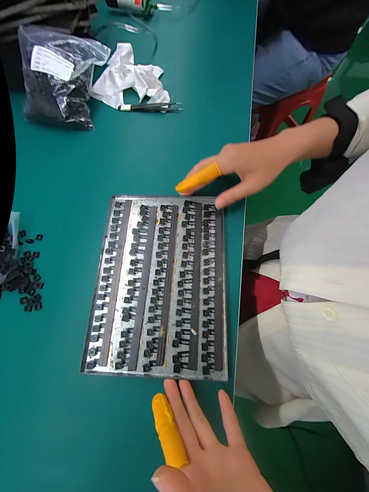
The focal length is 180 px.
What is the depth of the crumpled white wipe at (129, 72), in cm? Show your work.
Edges: (90, 93), (168, 93)
Real size across the line of sight ≈ 15.5 cm
Size in pixels = 168 - 90 = 78 px
Distance = focal length · real size / size in pixels = 180 · 15.5 / 78 = 35.8 cm
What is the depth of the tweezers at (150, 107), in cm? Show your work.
Edges: (117, 108), (182, 107)
Real size across the line of sight ≈ 12.4 cm
Size in pixels = √((182 - 117)² + (108 - 107)²) = 65 px
Distance = focal length · real size / size in pixels = 180 · 12.4 / 65 = 34.3 cm
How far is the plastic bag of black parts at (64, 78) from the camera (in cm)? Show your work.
Edges: (64, 31), (64, 127)
Real size across the line of sight ≈ 17.1 cm
Size in pixels = 127 - 31 = 96 px
Distance = focal length · real size / size in pixels = 180 · 17.1 / 96 = 32.1 cm
